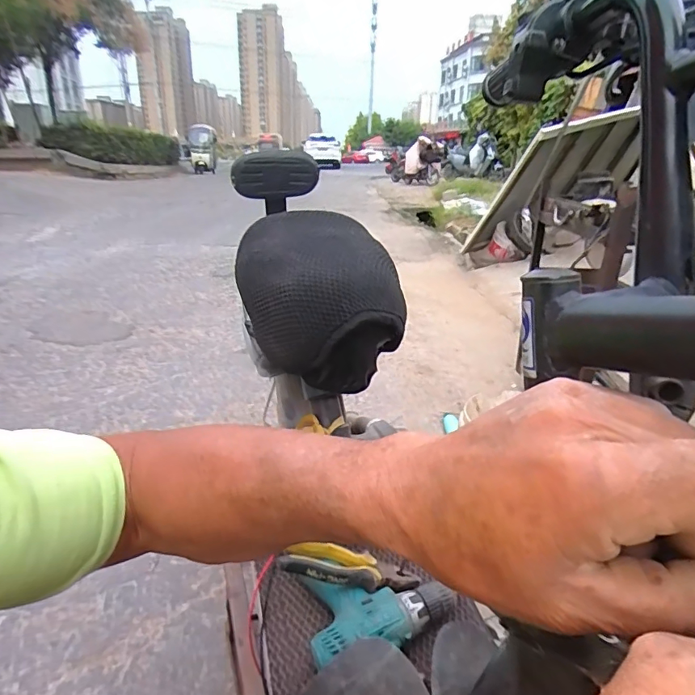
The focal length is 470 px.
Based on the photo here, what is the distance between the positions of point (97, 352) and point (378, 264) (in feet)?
7.371

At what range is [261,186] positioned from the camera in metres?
1.021

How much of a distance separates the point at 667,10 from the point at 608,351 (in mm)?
212

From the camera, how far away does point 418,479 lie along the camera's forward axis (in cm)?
19.1

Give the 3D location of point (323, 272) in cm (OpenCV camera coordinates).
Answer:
(-2.8, -8.7, 54.9)

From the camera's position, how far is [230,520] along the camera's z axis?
27.1cm

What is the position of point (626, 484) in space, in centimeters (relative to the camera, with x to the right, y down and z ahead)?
(7.9, 3.9, 13.4)

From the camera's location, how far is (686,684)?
0.355 feet

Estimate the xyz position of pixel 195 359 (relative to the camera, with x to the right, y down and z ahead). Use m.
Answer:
(-0.766, 0.059, 2.397)

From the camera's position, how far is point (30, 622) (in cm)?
102.8

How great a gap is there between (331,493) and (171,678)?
36.94 inches

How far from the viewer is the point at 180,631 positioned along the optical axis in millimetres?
986

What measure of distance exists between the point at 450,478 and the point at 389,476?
3.6 centimetres

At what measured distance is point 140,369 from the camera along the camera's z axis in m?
2.264

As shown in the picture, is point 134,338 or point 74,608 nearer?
point 74,608

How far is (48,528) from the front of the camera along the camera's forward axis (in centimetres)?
26.4

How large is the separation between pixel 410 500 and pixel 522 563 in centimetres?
5.0

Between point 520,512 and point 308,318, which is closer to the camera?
point 520,512

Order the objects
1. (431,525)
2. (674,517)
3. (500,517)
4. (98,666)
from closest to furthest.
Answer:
(674,517) → (500,517) → (431,525) → (98,666)

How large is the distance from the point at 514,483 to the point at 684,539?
0.198 feet

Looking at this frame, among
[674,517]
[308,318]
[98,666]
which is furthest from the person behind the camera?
[98,666]

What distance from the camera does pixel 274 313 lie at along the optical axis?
1.895 feet

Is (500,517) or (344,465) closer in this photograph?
(500,517)
